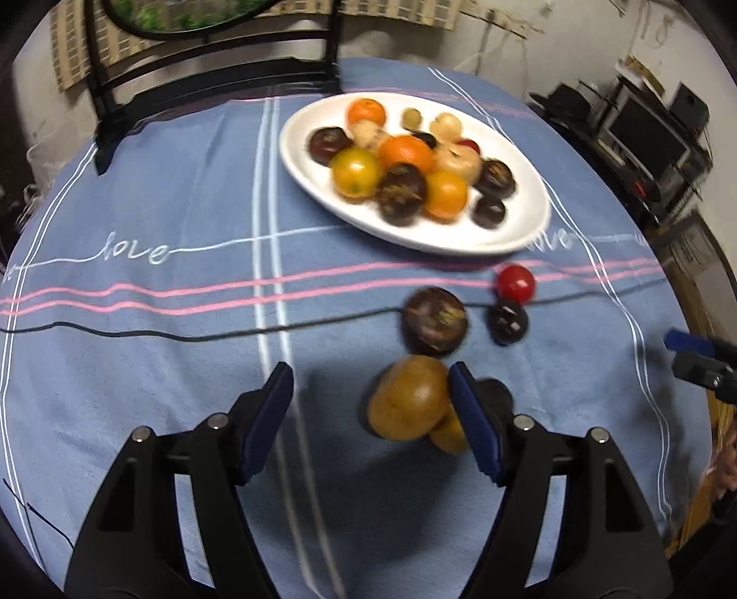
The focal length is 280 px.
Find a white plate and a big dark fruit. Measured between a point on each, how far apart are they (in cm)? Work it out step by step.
White plate: pixel (300, 152), depth ≈ 21.7 cm
Big dark fruit: pixel (434, 320), depth ≈ 15.4 cm
Difference in the image plane ≈ 16.6 cm
Depth difference = 21.7 - 15.4 = 6.3 cm
Distance = sqrt(difference in the image plane^2 + depth difference^2) = sqrt(16.6^2 + 6.3^2) = 17.8 cm
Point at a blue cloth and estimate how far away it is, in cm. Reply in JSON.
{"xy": [138, 345], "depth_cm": 13.3}
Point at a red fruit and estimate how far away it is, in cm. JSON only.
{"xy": [516, 282], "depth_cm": 17.5}
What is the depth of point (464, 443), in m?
0.122
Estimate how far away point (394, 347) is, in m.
0.164
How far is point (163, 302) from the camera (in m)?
0.153
